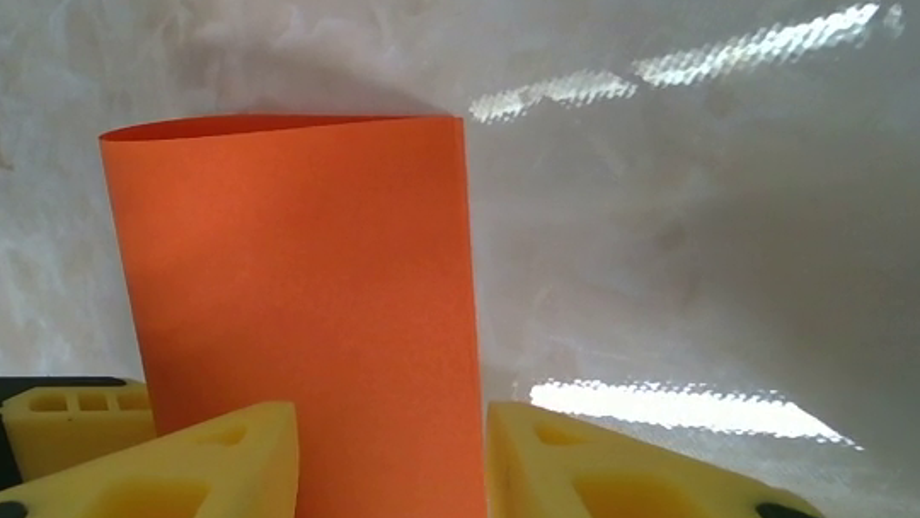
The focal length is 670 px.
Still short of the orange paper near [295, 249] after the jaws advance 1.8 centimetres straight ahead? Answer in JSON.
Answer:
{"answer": true}
